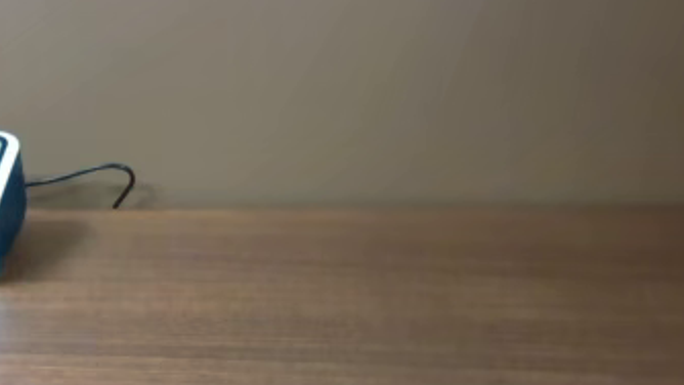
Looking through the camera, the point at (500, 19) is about 0.604 meters away.
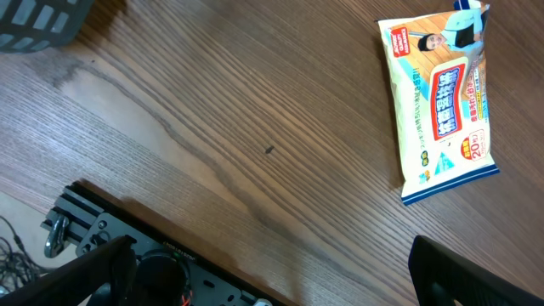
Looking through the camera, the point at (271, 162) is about 0.347 meters away.
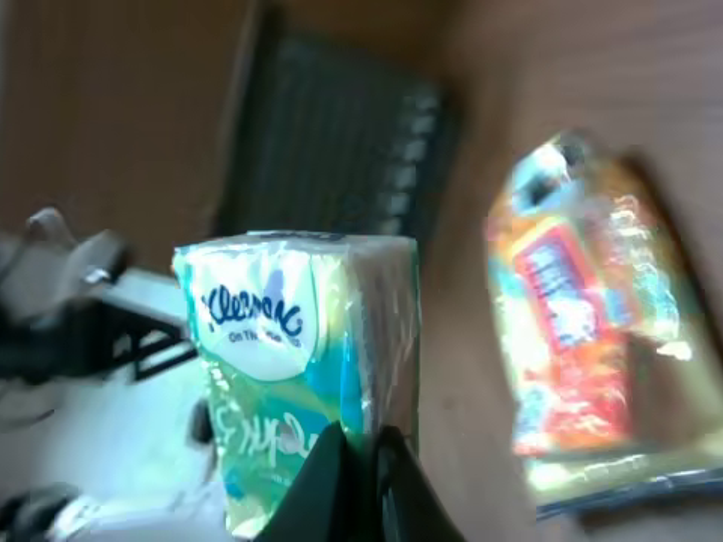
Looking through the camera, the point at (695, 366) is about 0.210 meters away.
